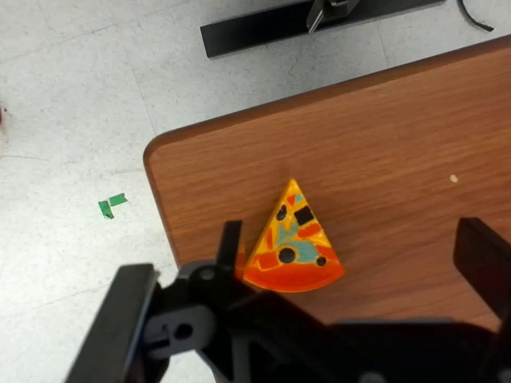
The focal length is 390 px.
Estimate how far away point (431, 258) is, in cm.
27.0
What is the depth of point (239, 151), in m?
0.252
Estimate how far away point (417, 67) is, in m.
0.250
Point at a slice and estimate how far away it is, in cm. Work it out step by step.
Position in the image: (294, 264)
Edge pixels: (265, 227), (342, 267)
Apparent size = sqrt((342 - 265)^2 + (267 - 227)^2) = 87 px
Real size ≈ 5.7 cm
Depth = focal length * real size / apparent size = 390 * 5.7 / 87 = 25.6 cm
